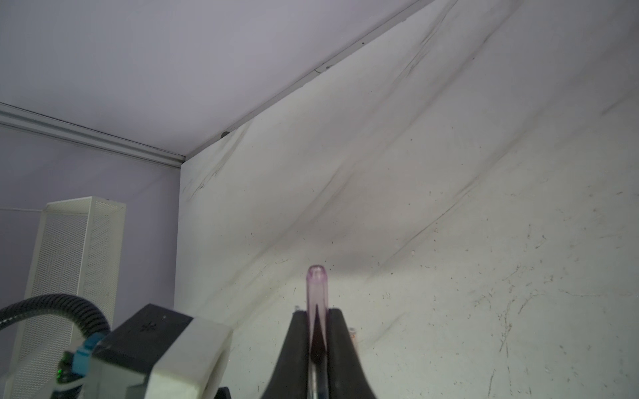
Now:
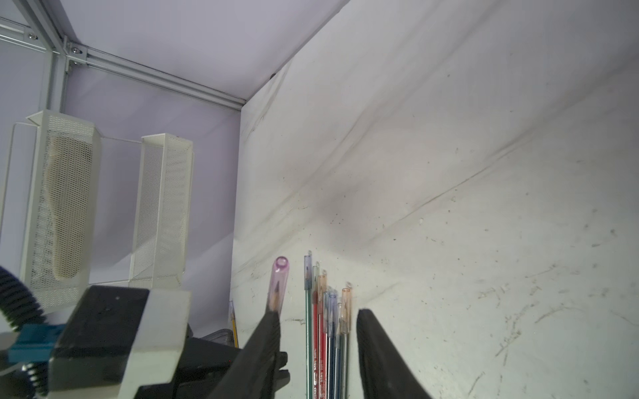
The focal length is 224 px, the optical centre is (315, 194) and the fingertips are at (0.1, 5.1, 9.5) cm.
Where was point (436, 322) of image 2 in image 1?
[446, 339]
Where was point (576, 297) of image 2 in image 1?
[537, 286]
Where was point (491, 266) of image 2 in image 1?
[477, 278]
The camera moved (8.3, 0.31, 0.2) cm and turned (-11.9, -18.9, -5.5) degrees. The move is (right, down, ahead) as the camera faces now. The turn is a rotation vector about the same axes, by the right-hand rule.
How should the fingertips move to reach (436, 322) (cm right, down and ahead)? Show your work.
In image 1: (446, 339)
Lens distortion: small
Without the rotation = (446, 339) rotated by (11.9, 18.9, 5.5) degrees = (529, 325)
Shift in x = 529 - 436 = 93 px
Pixels from centre = 529 - 315 = 214 px
Depth = (focal length * move right - pixels from centre * move ahead) / shift = (224 * 8.3 - 214 * 0.2) / 93 = (1859.2 - 42.8) / 93 = 1816.4 / 93 = 19.5 cm
Right of the camera ≈ 10.5 cm
Down from the camera ≈ 10.4 cm
From the fingertips = (right, down, depth) - fingertips = (10.5, 10.4, 19.5) - (0.1, 5.1, 9.5) = (10.4, 5.3, 10.0) cm
Between the fingers? no
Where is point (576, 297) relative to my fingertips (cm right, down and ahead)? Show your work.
In image 1: (537, 286)
Lens distortion: small
Without the rotation = (537, 286) rotated by (11.9, 18.9, 5.5) degrees = (708, 302)
Shift in x = 708 - 576 = 132 px
Pixels from centre = 708 - 315 = 393 px
Depth = (focal length * move right - pixels from centre * move ahead) / shift = (224 * 8.3 - 393 * 0.2) / 132 = (1859.2 - 78.6) / 132 = 1780.6 / 132 = 13.5 cm
Right of the camera ≈ 15.8 cm
Down from the camera ≈ 5.8 cm
From the fingertips = (right, down, depth) - fingertips = (15.8, 5.8, 13.5) - (0.1, 5.1, 9.5) = (15.7, 0.7, 4.0) cm
Between the fingers? no
